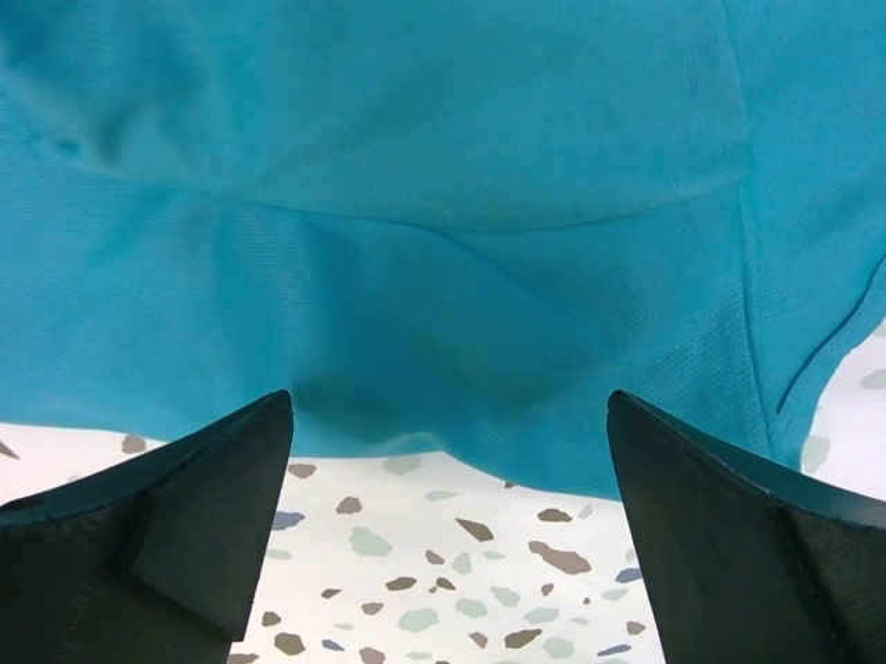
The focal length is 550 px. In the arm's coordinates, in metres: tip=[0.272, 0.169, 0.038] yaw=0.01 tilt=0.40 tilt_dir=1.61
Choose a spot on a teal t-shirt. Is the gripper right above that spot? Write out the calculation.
Teal t-shirt: at (457, 220)
Going straight down, the gripper lands at: (450, 363)
Error right in the picture ≈ 0.002 m
Error up in the picture ≈ 0.046 m
Picture right, in the arm's axes = (cos(yaw), sin(yaw)) = (cos(0.01), sin(0.01)) = (1.000, 0.010)
Picture up, in the arm's axes = (-sin(yaw), cos(yaw)) = (-0.010, 1.000)
Move = error right · picture right + error up · picture up = 0.002 · (1.000, 0.010) + 0.046 · (-0.010, 1.000) = (0.002, 0.046) m
Target = tip + move = (0.272, 0.169) + (0.002, 0.046) = (0.274, 0.215) m
Distance to move = √(0.002² + 0.046²) = 0.046 m
Lined up (within 0.02 m)? 0.046 ≥ 0.02, so no
